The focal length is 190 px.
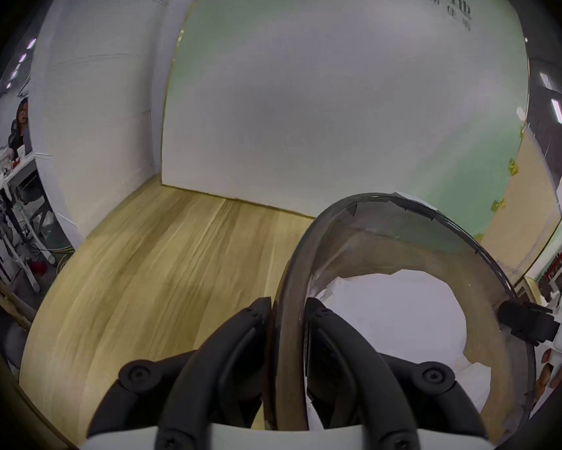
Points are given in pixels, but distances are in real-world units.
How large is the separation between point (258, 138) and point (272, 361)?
1.302 feet

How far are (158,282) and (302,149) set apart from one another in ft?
1.239

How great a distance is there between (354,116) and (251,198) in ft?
1.009

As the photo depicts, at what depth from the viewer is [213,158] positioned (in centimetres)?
40.4

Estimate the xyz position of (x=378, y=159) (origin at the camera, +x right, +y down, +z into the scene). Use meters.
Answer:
(0.227, -0.153, 0.380)

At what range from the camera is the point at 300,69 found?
0.290m

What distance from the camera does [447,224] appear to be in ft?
0.682

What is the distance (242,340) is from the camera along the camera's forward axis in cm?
6.8

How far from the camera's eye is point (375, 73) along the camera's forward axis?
27.5 cm

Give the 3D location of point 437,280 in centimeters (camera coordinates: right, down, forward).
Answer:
(25.7, 9.3, 22.9)

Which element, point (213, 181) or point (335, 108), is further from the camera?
point (213, 181)

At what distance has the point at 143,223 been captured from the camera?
330 millimetres

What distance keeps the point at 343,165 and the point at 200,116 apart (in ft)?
1.132

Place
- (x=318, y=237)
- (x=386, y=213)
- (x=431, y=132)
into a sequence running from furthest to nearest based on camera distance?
(x=431, y=132) → (x=386, y=213) → (x=318, y=237)

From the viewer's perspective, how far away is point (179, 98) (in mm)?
322

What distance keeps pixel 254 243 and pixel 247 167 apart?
176 mm

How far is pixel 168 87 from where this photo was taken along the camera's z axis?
306 mm

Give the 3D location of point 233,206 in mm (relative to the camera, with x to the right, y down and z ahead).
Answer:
(-115, -45, 441)

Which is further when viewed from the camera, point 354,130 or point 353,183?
point 353,183

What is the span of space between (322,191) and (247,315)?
0.389m

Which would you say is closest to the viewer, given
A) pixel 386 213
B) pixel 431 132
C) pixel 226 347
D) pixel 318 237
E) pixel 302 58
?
pixel 226 347

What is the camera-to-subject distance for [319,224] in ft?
0.462

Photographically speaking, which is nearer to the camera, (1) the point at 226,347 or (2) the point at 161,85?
(1) the point at 226,347
